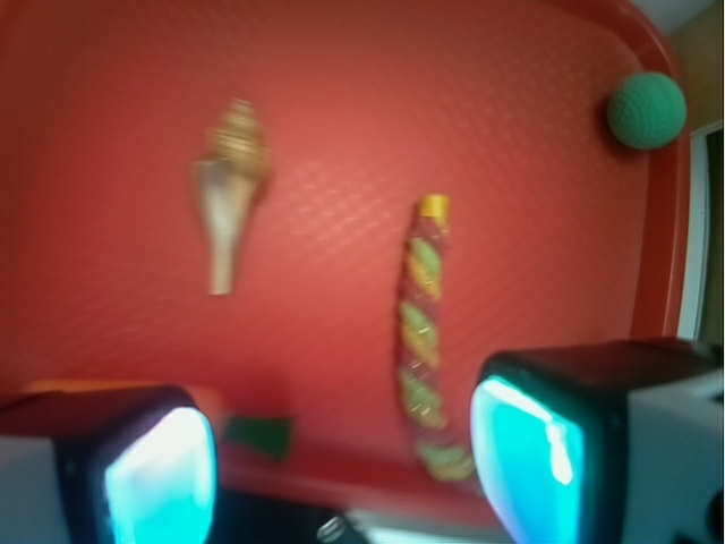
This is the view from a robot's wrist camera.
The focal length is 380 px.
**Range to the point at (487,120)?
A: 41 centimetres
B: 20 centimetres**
B: 20 centimetres

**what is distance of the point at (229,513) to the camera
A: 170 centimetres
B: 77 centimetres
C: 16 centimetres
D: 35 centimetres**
C: 16 centimetres

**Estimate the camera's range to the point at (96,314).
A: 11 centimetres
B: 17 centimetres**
B: 17 centimetres

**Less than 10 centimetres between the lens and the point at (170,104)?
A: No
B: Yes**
A: No

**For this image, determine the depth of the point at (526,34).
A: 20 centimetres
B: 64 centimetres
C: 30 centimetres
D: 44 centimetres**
A: 20 centimetres

